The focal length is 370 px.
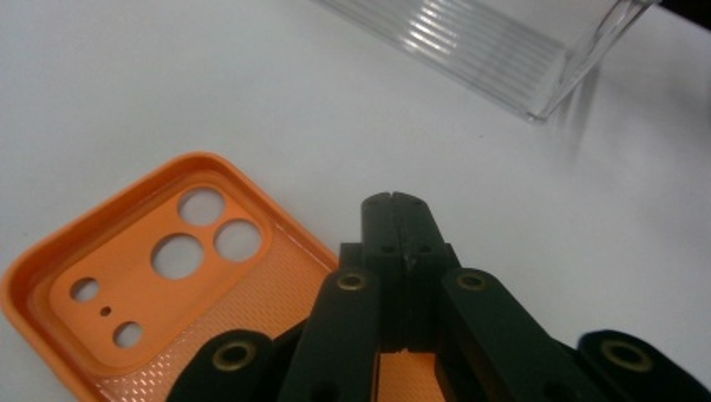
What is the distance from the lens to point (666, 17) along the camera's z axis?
322 mm

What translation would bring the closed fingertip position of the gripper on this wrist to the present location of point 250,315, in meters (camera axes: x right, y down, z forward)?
(-0.045, 0.031, 0.007)

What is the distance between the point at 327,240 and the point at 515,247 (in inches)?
3.29

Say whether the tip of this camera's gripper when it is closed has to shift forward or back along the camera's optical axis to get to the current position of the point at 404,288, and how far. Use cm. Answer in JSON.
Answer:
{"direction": "back", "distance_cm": 3.8}

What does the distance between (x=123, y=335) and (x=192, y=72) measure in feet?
0.398

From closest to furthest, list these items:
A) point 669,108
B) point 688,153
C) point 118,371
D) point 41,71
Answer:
point 118,371 → point 41,71 → point 688,153 → point 669,108

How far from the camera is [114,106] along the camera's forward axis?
0.156 meters

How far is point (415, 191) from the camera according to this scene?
0.165 metres

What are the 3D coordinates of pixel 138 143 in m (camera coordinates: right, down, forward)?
(-0.089, -0.024, 0.149)

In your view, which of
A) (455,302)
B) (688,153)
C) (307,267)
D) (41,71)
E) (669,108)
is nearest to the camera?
(455,302)

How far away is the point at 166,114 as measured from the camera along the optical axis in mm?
159

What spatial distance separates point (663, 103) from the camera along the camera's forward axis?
0.814 ft

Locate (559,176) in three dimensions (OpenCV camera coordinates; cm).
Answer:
(10.6, -1.3, 18.9)

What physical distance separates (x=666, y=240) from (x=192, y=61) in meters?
0.254

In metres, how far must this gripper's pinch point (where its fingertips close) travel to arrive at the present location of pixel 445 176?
0.071

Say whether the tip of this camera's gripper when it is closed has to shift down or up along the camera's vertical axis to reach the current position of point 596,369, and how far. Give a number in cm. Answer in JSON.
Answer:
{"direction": "down", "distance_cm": 1.8}

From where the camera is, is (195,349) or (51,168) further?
(51,168)

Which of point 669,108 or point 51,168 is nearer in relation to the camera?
point 51,168

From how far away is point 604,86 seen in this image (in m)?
0.244

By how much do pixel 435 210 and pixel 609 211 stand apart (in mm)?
96

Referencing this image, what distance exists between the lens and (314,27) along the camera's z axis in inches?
8.36

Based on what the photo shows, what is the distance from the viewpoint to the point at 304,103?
180mm

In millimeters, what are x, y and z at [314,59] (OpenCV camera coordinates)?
(-23, -77, 198)

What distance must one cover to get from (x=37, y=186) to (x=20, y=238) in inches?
0.82

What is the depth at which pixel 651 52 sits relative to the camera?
11.13 inches

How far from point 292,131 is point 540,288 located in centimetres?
12.8

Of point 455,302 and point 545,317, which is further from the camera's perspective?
point 545,317
